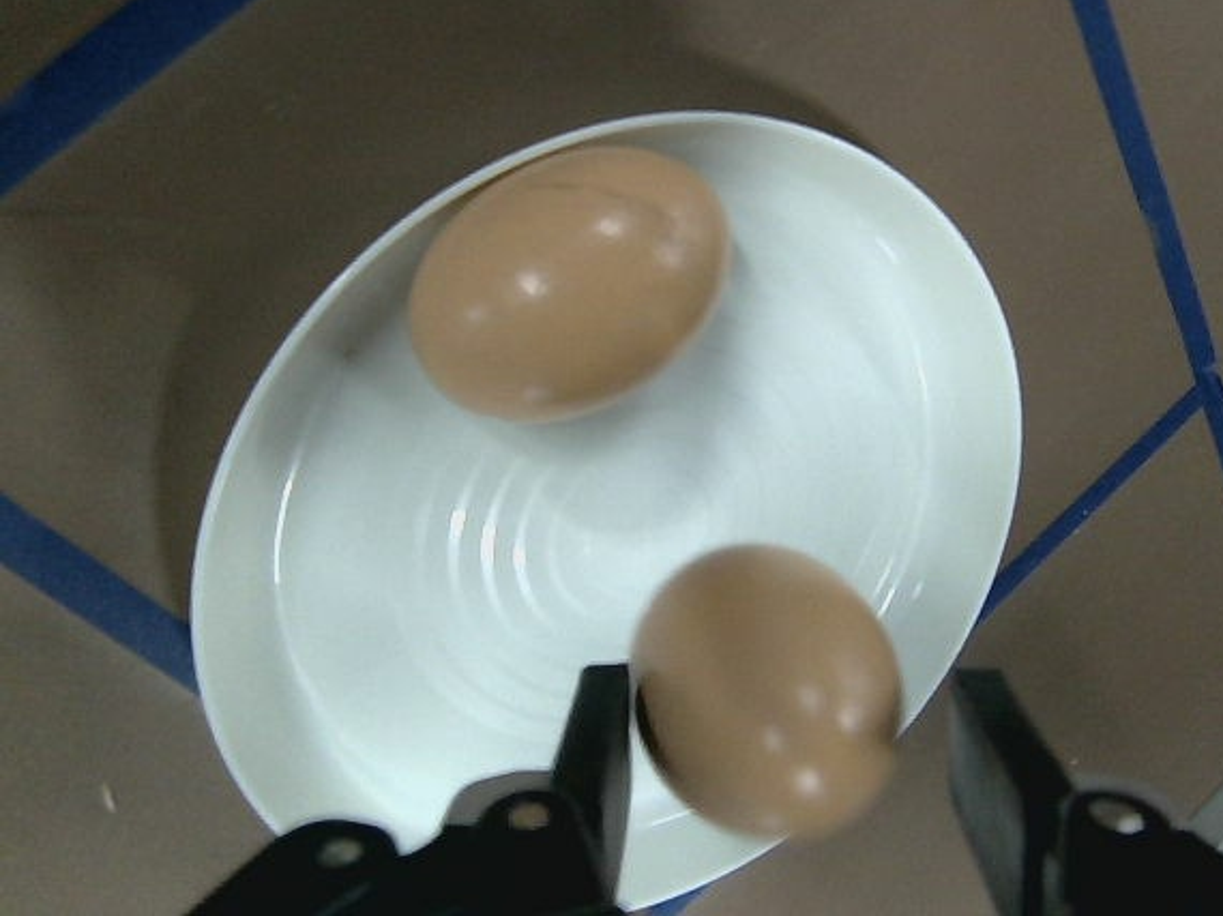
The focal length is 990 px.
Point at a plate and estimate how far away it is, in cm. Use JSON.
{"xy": [389, 616], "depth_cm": 20.3}
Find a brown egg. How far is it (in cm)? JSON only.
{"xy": [767, 687], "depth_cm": 14.1}
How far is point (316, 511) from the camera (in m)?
0.187
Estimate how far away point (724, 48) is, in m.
0.197
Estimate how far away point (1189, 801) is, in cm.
40.5
